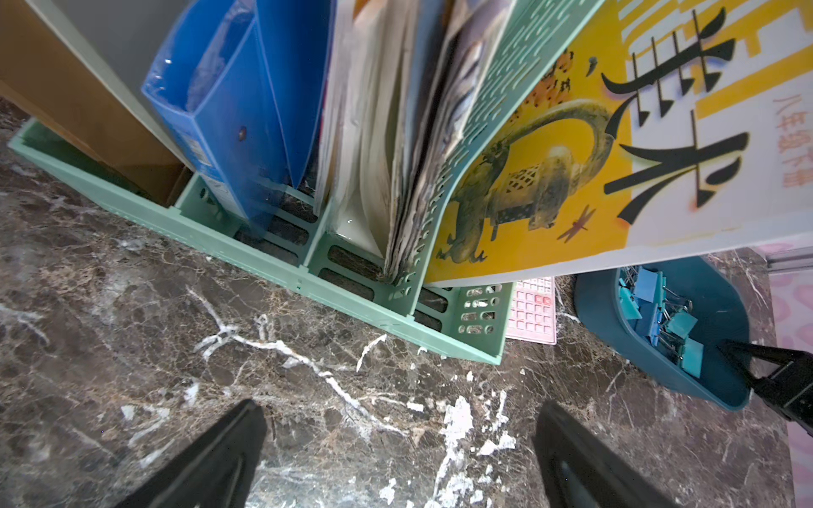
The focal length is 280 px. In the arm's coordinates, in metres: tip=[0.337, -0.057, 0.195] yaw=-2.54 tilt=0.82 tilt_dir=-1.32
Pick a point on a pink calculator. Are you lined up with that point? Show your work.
Pink calculator: at (532, 320)
Going straight down, the gripper lands at: (327, 369)
Gap right in the picture ≈ 0.225 m
Gap up in the picture ≈ 0.045 m
Picture right, in the arm's axes = (cos(yaw), sin(yaw)) = (cos(-2.54), sin(-2.54)) = (-0.824, -0.566)
Picture up, in the arm's axes = (-sin(yaw), cos(yaw)) = (0.566, -0.824)
Move = gap right * picture right + gap up * picture up = 0.225 * (-0.824, -0.566) + 0.045 * (0.566, -0.824) = (-0.160, -0.164) m
Goal = tip + move = (0.337, -0.057) + (-0.160, -0.164) = (0.177, -0.221) m
Length of the move = sqrt((-0.160)^2 + (-0.164)^2) = 0.229 m
Lined up (within 0.02 m)? 0.229 >= 0.02, so no
